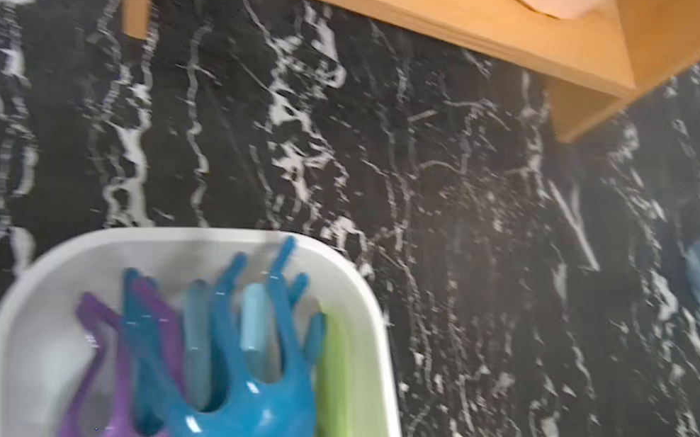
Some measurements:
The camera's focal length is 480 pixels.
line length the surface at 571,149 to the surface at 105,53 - 0.369 m
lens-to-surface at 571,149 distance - 0.435 m
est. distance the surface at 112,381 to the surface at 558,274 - 0.322 m
